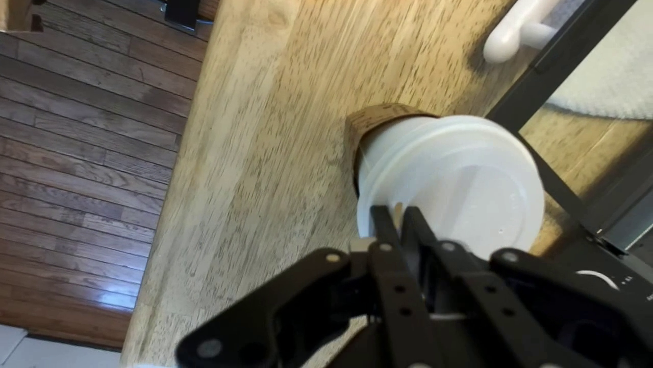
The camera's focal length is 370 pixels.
Point 630,23 is farther from the camera than point 541,277 by 13.3 centimeters.
